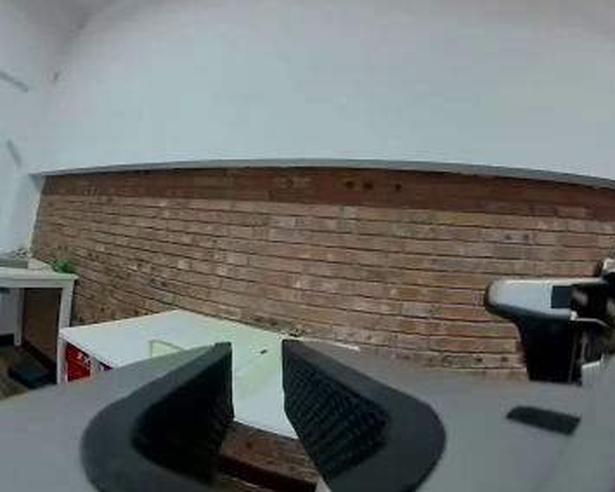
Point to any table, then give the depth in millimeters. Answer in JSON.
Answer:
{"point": [151, 335], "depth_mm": 725}
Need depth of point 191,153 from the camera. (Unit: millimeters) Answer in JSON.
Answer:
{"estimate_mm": 1023}
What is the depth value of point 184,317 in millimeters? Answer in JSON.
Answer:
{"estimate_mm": 1000}
